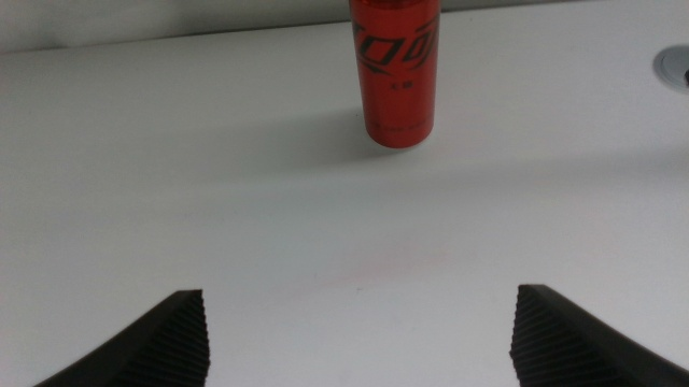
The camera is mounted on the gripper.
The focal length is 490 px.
Q: Which is closest to the pincers, the small round grey grommet at (671, 63) or the red can at (395, 25)?
A: Looks like the red can.
